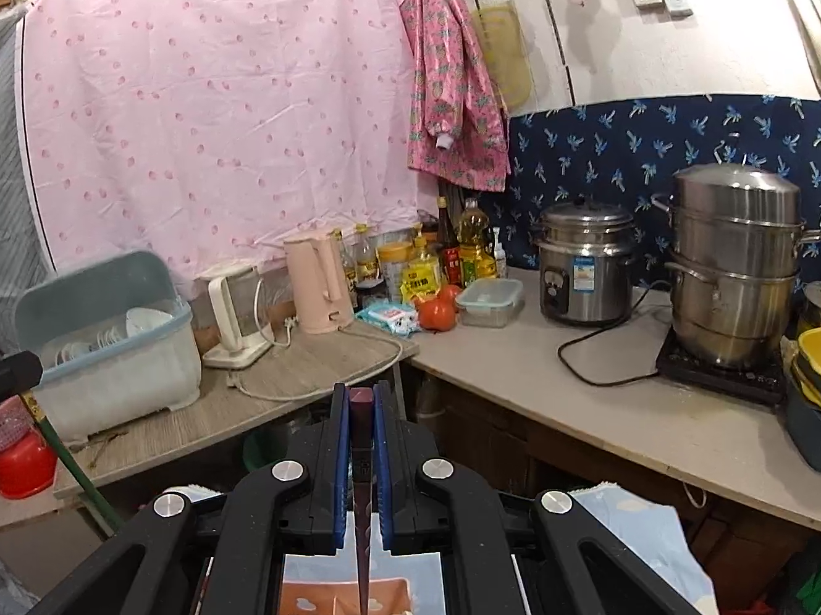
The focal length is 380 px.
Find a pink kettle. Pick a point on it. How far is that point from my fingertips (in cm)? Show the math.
Where the fingertips would meet: at (365, 407), depth: about 12.9 cm
Pink kettle: at (316, 272), depth: about 92.4 cm
Forward = object depth - fingertip depth = 92.4 - 12.9 = 79.5 cm
Right of the fingertips: about -11.3 cm
Down from the fingertips: about -10.7 cm
Straight-line distance = sqrt(forward^2 + right^2 + down^2) = sqrt(79.5^2 + (-11.3)^2 + (-10.7)^2) = 81.0 cm
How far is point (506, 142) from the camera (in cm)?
108.5
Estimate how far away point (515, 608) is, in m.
0.038
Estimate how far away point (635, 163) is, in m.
0.763
